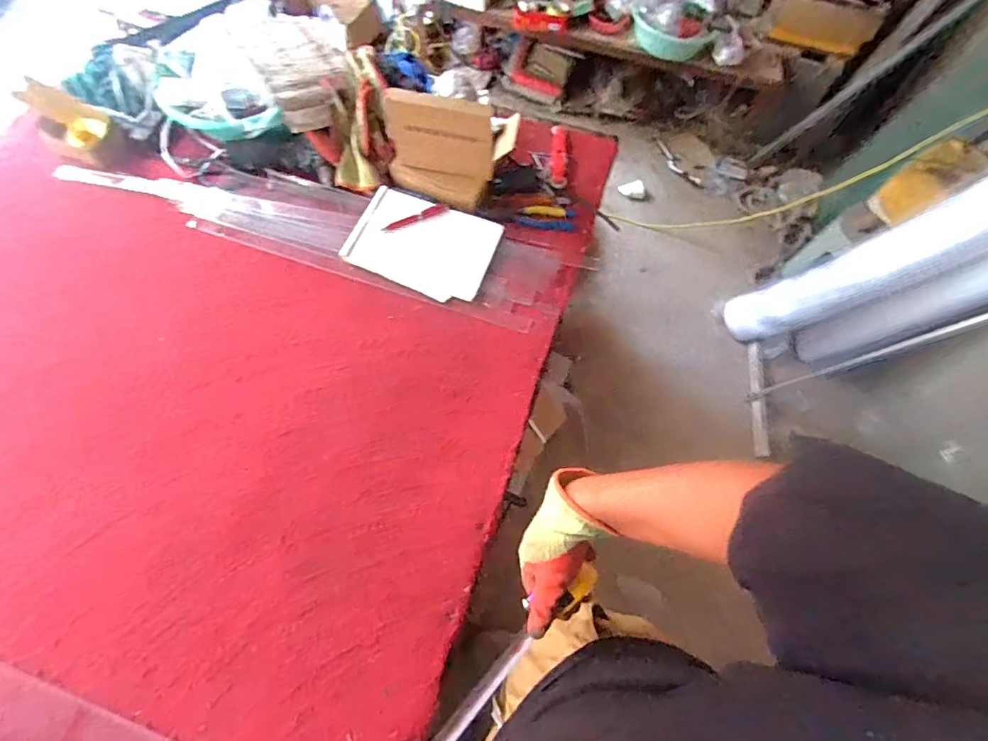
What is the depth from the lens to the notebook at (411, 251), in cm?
86.6
